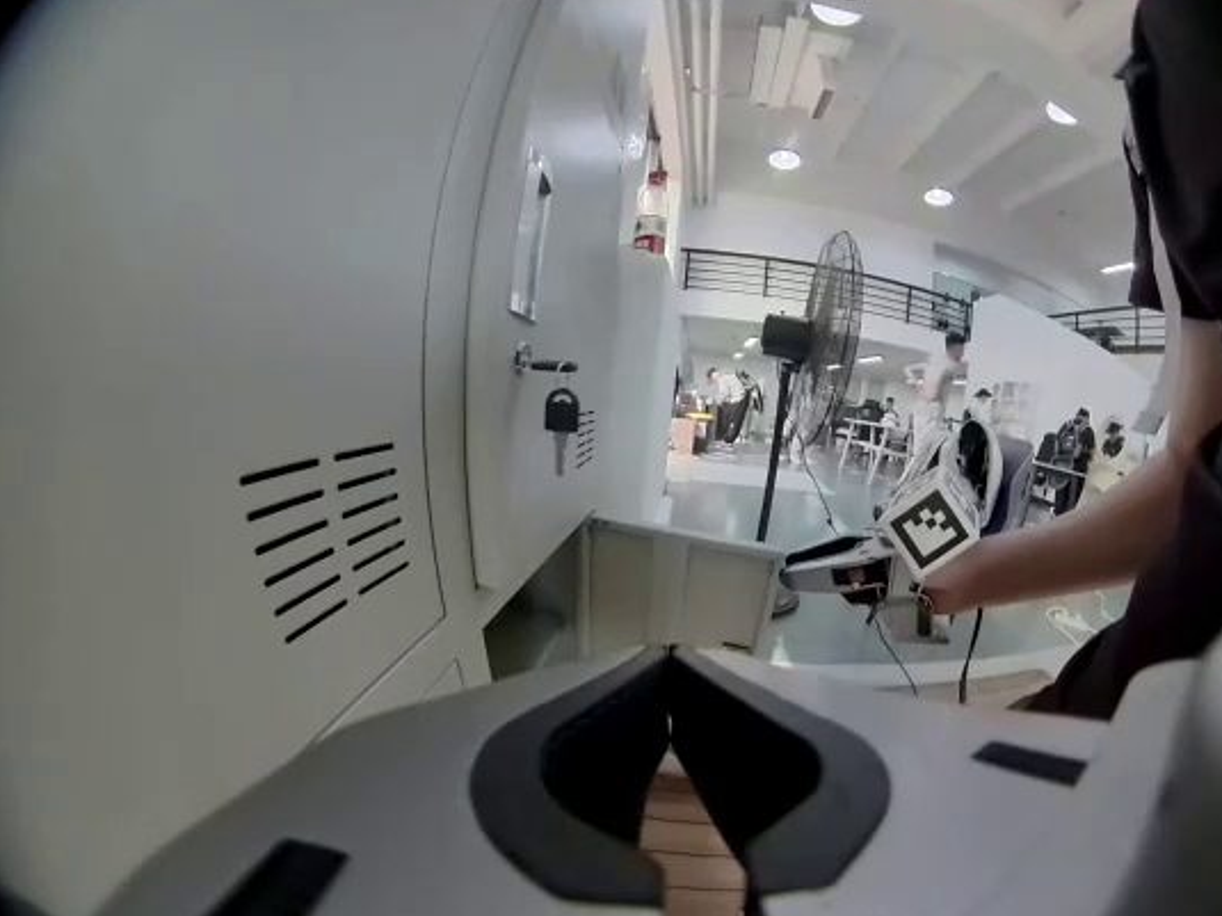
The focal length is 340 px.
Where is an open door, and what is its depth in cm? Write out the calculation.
Position in the image: (690, 585)
Endpoints: (574, 585), (768, 602)
Size in the image = √((768 − 574)² + (602 − 585)²) = 195 px
Real size ≈ 26.5 cm
Distance from the camera = focal length × real size ÷ size in the image = 340 × 26.5 ÷ 195 = 46.2 cm
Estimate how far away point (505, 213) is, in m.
0.156
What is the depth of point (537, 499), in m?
0.259
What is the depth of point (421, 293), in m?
0.126
